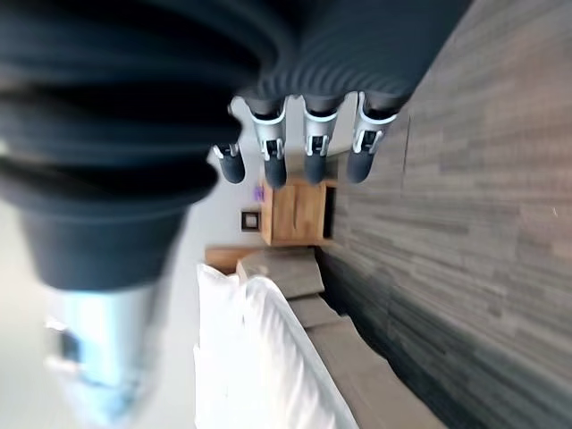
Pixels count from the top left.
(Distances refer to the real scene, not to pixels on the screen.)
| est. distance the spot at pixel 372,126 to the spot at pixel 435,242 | 37.5 inches |
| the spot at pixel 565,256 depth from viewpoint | 23.5 inches |
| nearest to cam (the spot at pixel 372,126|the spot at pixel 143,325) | the spot at pixel 143,325 |
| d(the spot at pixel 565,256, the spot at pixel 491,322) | 10.0 inches |
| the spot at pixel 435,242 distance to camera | 37.3 inches |
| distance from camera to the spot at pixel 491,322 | 29.9 inches |
